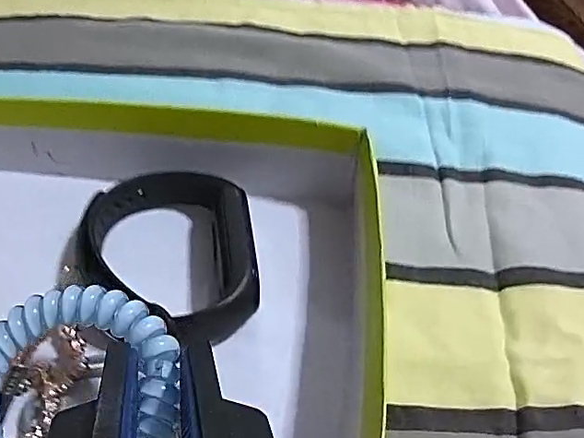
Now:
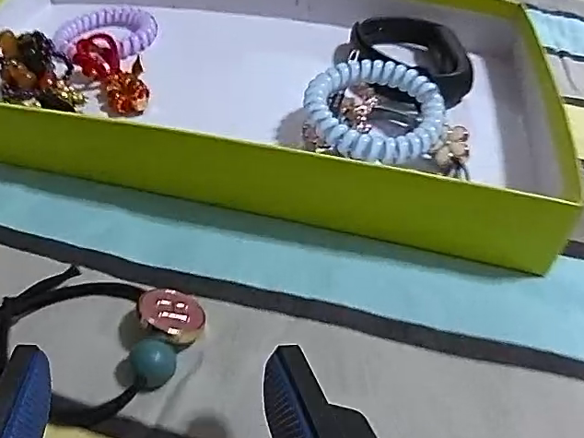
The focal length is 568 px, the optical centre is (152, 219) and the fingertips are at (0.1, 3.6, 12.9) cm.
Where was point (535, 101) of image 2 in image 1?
[360, 307]
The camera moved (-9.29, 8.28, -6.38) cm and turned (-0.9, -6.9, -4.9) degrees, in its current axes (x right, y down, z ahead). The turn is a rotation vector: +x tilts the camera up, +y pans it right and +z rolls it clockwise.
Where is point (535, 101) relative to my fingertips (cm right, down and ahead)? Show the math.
Match in image 1: (360, 307)
Lens distortion: too large to triangulate
Depth by eye ~ 19.6 cm
Right of the camera ~ 16.2 cm
Down from the camera ~ -4.9 cm
From the fingertips = (right, down, depth) - fingertips = (16.2, -4.9, 19.6) - (0.1, 3.6, 12.9) = (16.1, -8.5, 6.7) cm
Between the fingers? no
